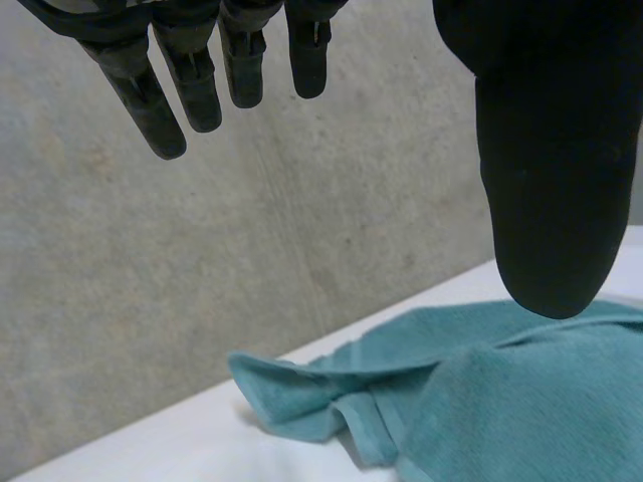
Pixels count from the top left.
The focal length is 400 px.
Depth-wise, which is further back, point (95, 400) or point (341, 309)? point (341, 309)
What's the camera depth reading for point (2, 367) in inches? 22.3
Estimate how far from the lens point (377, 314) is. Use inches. 29.8
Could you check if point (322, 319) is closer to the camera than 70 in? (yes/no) yes
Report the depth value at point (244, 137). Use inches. 25.9
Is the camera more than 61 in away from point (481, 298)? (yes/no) no
